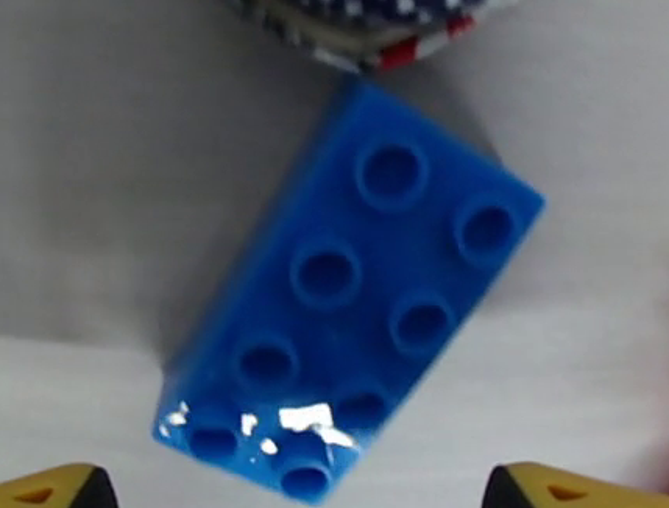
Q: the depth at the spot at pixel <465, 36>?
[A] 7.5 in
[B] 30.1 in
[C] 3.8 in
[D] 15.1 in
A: C
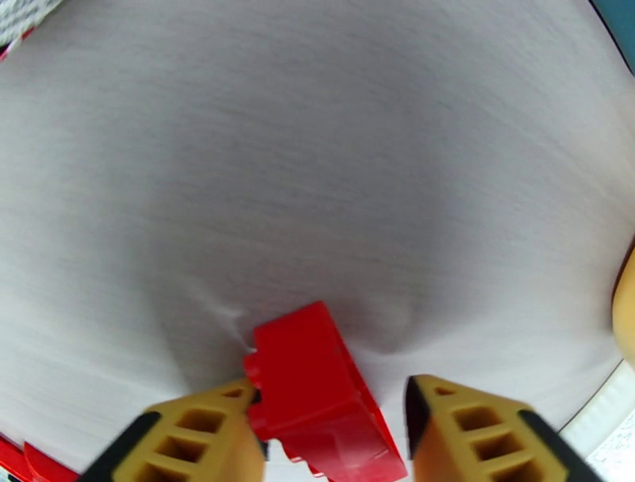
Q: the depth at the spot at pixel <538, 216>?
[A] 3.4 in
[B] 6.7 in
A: A
